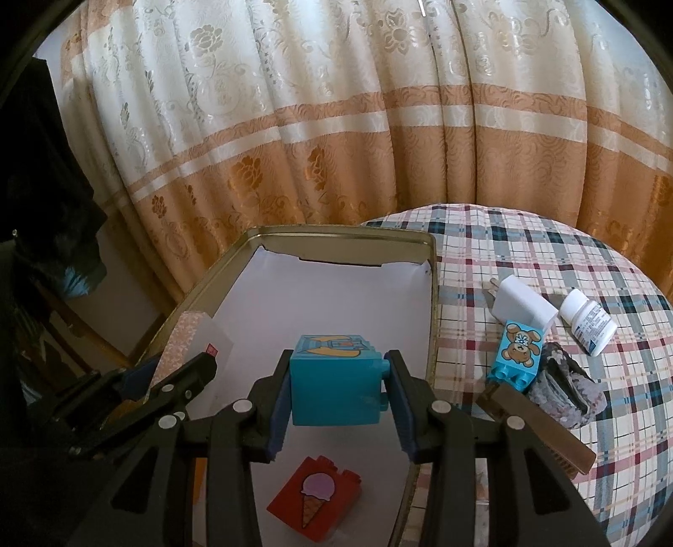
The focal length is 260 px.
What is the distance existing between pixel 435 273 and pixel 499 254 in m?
0.130

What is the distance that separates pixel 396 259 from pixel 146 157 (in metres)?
0.768

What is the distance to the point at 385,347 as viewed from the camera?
0.186 metres

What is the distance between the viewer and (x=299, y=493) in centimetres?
9.4

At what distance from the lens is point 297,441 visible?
5.63 inches

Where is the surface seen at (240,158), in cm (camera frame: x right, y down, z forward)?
(-20.7, -27.4, 46.3)

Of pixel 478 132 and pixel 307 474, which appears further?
pixel 478 132

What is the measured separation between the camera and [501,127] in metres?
0.253

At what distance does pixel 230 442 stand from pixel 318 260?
0.231 m

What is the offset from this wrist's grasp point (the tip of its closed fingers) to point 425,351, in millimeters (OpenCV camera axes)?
(61, 8, 45)

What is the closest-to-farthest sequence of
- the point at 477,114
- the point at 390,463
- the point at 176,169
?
the point at 390,463
the point at 477,114
the point at 176,169

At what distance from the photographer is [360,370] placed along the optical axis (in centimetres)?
10.0

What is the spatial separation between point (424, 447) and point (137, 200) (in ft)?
3.099

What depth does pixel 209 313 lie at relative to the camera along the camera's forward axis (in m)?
0.222

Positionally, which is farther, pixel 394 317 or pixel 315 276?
pixel 315 276

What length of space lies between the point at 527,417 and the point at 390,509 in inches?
3.73

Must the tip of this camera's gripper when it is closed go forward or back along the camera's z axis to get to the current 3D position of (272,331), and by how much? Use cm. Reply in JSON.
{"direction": "forward", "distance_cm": 8.4}

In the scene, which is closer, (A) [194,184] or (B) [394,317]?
(B) [394,317]

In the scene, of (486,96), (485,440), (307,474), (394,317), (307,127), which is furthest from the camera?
(307,127)

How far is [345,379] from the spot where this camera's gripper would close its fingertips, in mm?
29

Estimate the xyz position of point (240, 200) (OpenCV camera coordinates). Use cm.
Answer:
(-21.5, -19.5, 51.1)

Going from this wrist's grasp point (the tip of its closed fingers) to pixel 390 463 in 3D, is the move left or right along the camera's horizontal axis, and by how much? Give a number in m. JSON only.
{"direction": "right", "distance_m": 0.029}

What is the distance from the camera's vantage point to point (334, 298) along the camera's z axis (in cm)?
23.3

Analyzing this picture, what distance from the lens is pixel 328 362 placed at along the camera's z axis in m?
0.100

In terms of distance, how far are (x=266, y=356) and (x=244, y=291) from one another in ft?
0.272

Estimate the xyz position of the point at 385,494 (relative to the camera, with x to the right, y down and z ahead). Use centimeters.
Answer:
(2.6, 11.5, 11.0)

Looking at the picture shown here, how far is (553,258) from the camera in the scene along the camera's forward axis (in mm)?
219
